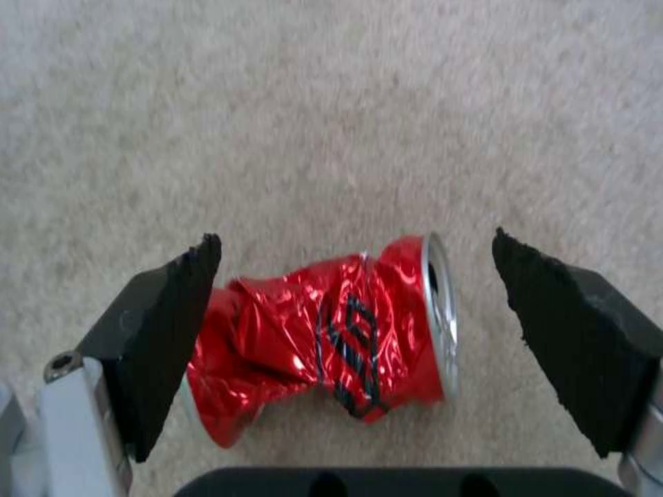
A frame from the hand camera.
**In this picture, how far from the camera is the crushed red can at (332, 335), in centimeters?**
12.3 cm

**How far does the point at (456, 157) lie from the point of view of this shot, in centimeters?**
18.8 cm

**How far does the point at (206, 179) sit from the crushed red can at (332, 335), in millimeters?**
120 mm

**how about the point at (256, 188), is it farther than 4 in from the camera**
yes

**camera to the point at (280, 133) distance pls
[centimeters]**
20.6 cm

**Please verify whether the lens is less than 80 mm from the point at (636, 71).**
no

